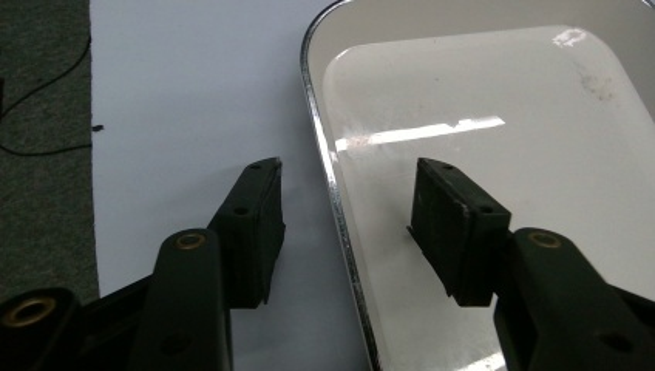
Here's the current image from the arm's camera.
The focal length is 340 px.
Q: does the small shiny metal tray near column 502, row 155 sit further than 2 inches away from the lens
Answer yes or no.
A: yes
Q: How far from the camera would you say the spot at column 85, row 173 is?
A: Its depth is about 72.1 centimetres.
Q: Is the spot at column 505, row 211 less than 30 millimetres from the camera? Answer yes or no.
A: no
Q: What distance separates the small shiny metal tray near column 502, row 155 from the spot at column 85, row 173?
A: Looks like 83.8 centimetres.
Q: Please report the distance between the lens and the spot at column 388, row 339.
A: The depth is 10.2 centimetres.
